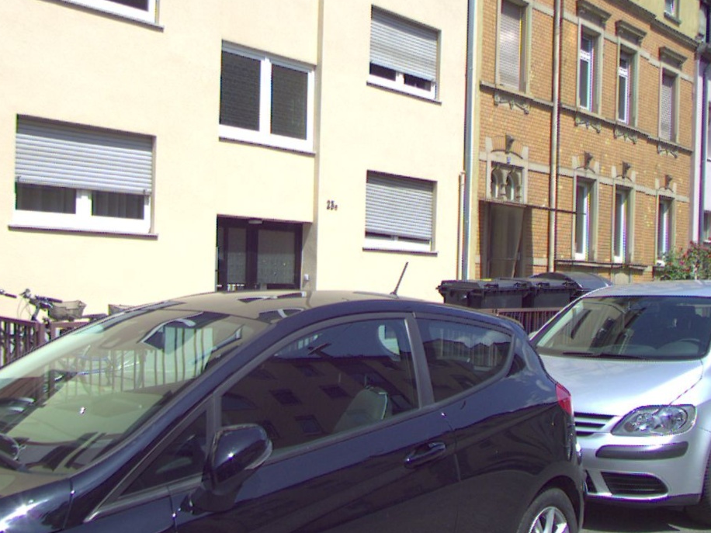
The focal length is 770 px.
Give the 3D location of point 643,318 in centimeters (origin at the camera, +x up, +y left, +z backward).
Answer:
(-45, -255, -724)

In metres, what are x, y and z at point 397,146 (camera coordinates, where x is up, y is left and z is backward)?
(2.04, -0.69, -13.77)

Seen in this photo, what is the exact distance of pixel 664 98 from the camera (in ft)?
71.7

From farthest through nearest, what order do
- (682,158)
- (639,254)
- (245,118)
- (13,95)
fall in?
(682,158)
(639,254)
(245,118)
(13,95)

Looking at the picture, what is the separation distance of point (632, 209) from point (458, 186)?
23.9 ft

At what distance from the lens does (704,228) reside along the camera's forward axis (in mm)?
23584

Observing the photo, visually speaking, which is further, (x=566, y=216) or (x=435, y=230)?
(x=566, y=216)

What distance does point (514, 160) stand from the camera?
1650 cm

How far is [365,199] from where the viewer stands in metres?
13.2

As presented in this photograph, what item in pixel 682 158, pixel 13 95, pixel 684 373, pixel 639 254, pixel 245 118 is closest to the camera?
pixel 684 373

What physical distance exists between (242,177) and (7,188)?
11.9 ft

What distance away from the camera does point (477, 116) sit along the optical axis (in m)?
15.5

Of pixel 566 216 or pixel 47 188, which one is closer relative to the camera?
pixel 47 188

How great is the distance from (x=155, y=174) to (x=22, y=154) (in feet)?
6.02

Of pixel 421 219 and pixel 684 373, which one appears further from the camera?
pixel 421 219

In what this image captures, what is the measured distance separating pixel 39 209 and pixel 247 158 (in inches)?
132

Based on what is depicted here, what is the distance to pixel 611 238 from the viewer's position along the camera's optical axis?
19.4 m

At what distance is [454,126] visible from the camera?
1501 cm

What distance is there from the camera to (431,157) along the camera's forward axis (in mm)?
14522

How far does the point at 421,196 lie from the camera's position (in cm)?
1451

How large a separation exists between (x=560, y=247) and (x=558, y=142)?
2216mm

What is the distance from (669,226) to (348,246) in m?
13.2

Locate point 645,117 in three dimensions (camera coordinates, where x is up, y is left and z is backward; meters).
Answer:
(3.63, -7.27, -20.67)
